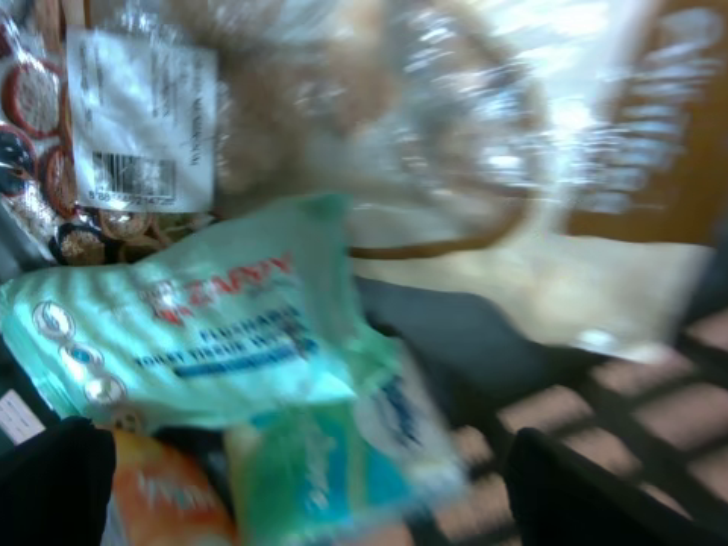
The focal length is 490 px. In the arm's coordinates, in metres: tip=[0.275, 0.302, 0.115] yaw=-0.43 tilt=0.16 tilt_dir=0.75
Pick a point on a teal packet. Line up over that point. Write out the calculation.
Teal packet: at (211, 334)
Spot straight below the gripper: (293, 332)
Gap right in the image ≈ -0.024 m
Gap up in the image ≈ -0.002 m
Image right, in the arm's axes = (cos(yaw), sin(yaw)) = (cos(-0.43), sin(-0.43)) = (0.909, -0.417)
Image up, in the arm's axes = (-sin(yaw), cos(yaw)) = (0.417, 0.909)
Move = gap right · image right + gap up · image up = -0.024 · (0.909, -0.417) + (-0.002) · (0.417, 0.909) = (-0.023, 0.008) m
Goal = tip + move = (0.275, 0.302) + (-0.023, 0.008) = (0.252, 0.310) m
Distance to move = √((-0.023)² + 0.008²) = 0.024 m
Lined up before moving (within 0.02 m)? 0.024 ≥ 0.02, so no
